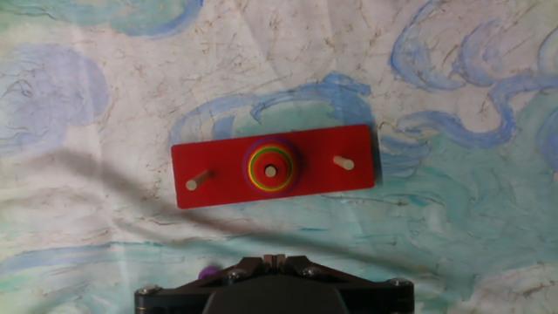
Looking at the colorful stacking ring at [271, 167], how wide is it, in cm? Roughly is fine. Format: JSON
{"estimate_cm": 4}
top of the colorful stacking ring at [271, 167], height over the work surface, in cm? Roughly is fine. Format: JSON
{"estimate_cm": 7}
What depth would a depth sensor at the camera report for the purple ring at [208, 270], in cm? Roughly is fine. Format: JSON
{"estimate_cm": 37}
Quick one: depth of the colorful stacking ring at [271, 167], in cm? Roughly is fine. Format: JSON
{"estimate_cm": 30}
